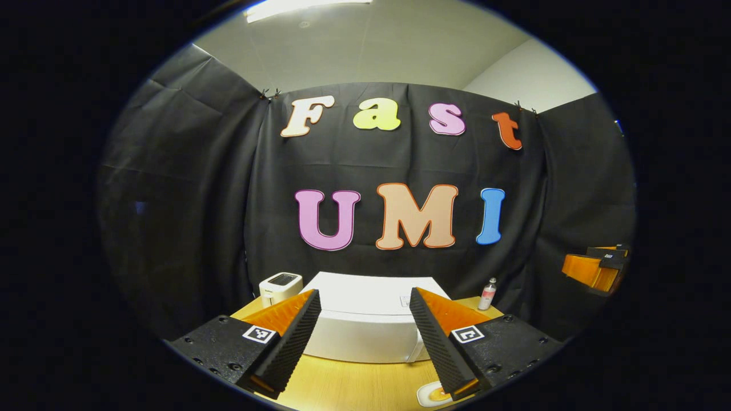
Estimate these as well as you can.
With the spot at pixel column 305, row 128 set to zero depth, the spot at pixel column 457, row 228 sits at -5.4 inches.
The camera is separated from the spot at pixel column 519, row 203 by 25.4 inches.
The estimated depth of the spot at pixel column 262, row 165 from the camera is 32.6 inches.
